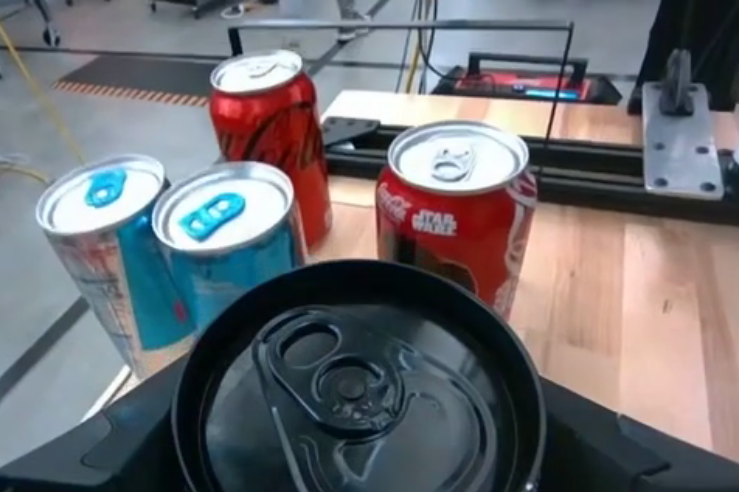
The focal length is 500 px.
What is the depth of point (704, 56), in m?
0.520
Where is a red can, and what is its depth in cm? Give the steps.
Location: (457, 194)
Endpoints: (375, 193), (528, 228)
Size in the image = √((528 - 375)² + (228 - 193)²) = 157 px
Real size ≈ 6.2 cm
Distance = focal length × real size / size in the image = 500 × 6.2 / 157 = 19.7 cm
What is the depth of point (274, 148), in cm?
29.2
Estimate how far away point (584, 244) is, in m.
0.386
